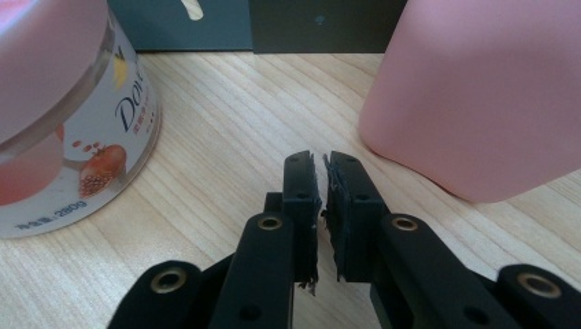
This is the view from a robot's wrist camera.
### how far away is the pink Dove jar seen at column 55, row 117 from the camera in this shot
7.8 cm

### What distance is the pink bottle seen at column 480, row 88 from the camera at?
7.6 cm

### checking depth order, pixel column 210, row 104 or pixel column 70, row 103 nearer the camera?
pixel column 70, row 103

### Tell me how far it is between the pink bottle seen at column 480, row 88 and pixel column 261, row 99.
9.2 cm

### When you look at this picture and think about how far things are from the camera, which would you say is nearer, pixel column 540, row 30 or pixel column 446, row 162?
pixel column 540, row 30

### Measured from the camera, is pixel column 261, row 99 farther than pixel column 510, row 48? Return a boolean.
true

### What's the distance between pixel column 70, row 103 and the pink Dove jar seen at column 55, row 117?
0.5 cm

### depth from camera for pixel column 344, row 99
14.4 cm

